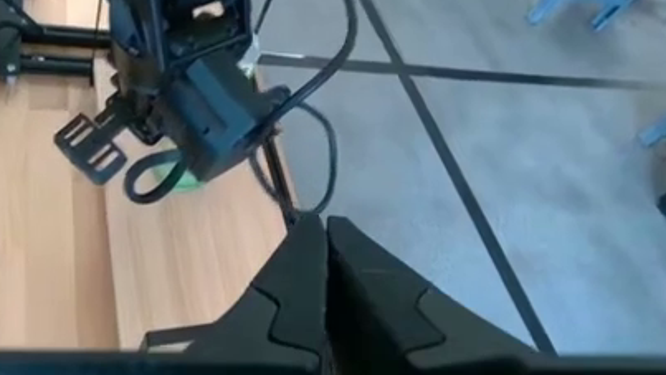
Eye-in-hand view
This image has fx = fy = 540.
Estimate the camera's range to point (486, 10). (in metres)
3.18
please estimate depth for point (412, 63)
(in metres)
2.57
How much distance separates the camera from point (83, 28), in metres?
0.69
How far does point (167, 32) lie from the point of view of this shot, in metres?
0.31
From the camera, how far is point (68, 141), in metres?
0.41
